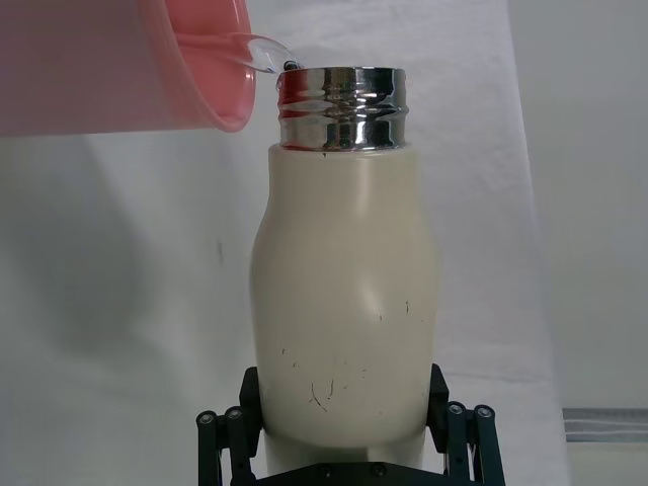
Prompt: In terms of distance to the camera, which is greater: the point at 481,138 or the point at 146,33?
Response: the point at 481,138

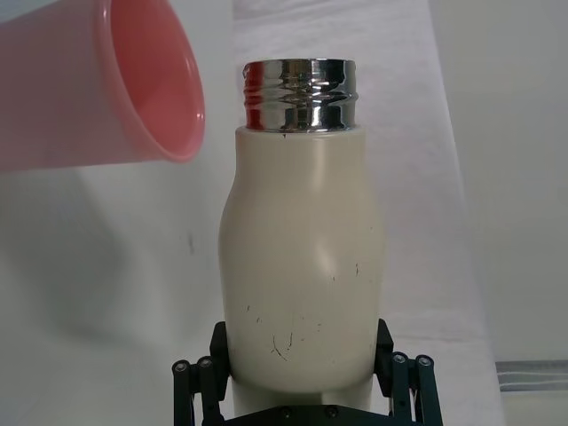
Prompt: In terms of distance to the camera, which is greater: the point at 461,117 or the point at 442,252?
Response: the point at 461,117

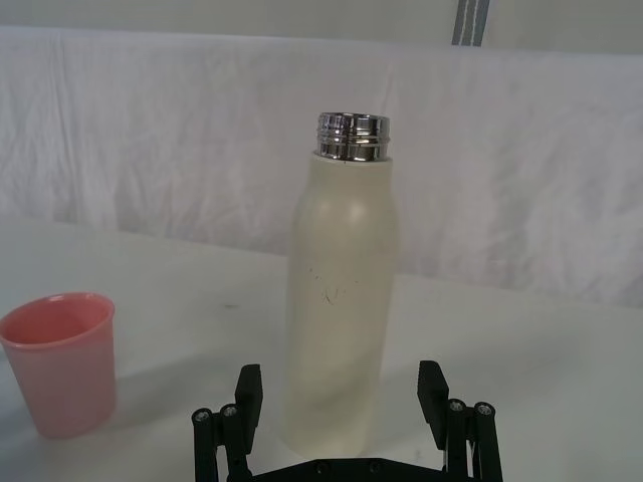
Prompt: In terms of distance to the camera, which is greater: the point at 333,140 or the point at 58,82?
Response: the point at 58,82

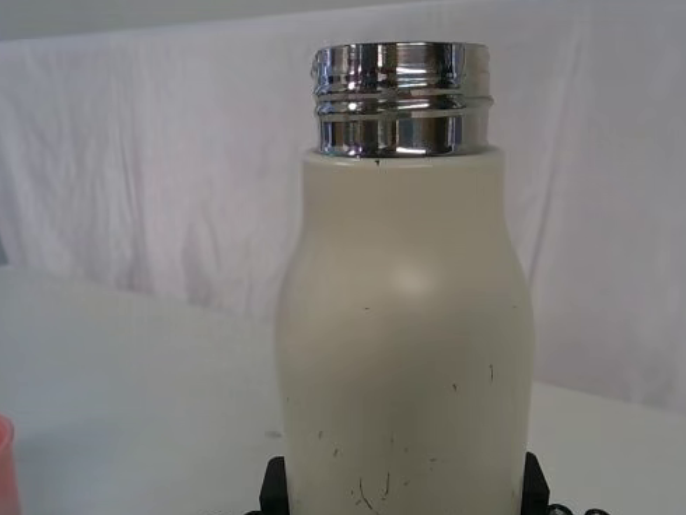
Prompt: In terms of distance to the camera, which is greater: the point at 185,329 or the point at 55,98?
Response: the point at 55,98

